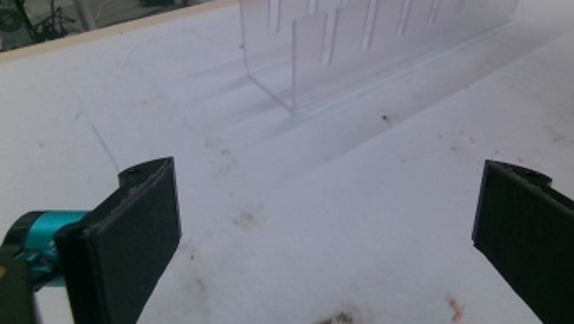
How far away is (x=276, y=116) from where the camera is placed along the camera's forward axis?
0.842ft

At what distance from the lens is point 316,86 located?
0.26 m

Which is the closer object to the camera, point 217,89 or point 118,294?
point 118,294

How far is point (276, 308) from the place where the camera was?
0.16m

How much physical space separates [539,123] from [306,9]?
19.2cm

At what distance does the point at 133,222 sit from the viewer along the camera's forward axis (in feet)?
0.24

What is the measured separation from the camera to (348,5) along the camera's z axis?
235mm

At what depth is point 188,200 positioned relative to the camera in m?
0.20

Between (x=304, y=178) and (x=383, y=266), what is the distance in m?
0.07

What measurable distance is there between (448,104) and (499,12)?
0.18m

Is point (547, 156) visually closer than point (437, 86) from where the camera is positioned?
Yes

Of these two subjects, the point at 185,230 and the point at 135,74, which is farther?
the point at 135,74

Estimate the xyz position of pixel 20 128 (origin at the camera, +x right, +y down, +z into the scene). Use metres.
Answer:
(-0.181, -0.023, 0.245)

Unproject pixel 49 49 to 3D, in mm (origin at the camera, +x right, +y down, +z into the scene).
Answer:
(-214, -102, 325)

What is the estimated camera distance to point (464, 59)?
0.32m

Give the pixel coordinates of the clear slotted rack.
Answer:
(388,26)

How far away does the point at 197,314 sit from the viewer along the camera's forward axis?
0.15m

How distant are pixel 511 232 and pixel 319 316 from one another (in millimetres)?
93
